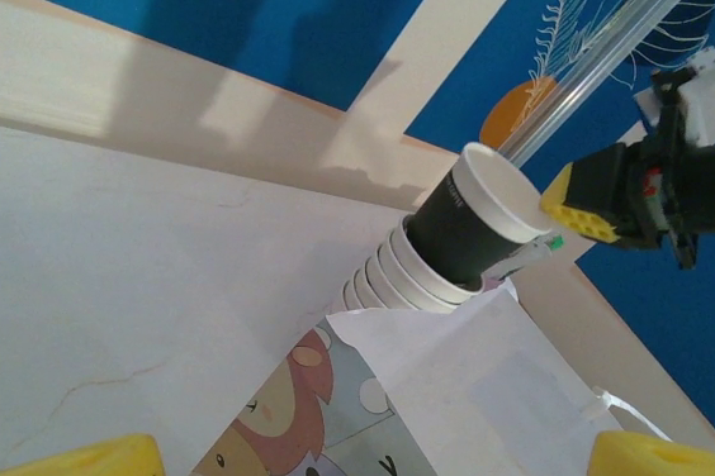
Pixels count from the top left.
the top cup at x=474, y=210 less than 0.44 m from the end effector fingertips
yes
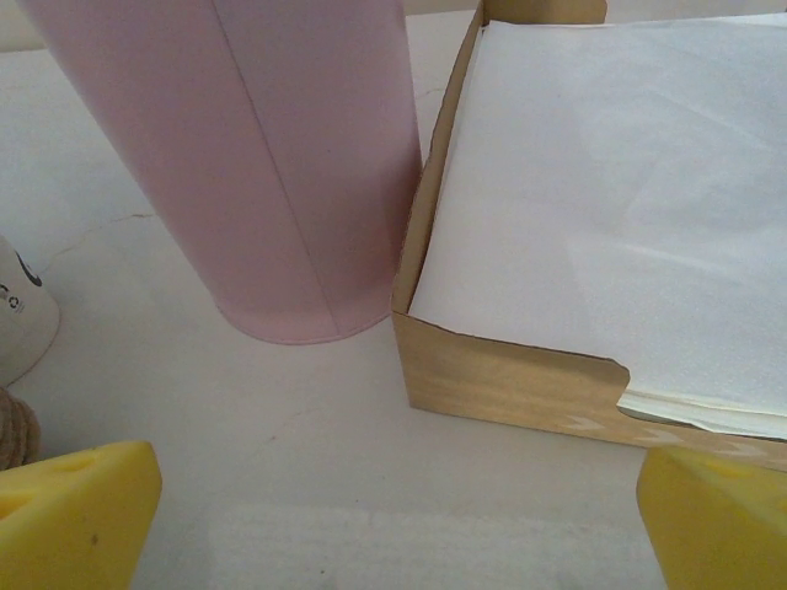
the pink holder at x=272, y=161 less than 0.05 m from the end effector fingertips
no
